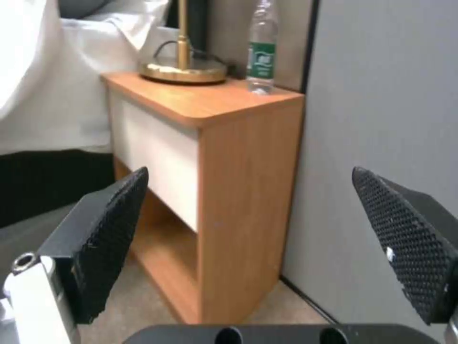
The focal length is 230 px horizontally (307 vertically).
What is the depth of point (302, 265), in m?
0.669
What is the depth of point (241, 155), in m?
0.429
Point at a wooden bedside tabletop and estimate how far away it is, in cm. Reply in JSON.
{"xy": [210, 100], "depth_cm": 43.2}
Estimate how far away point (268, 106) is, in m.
0.459
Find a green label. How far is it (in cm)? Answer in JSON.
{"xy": [262, 53], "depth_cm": 49.7}
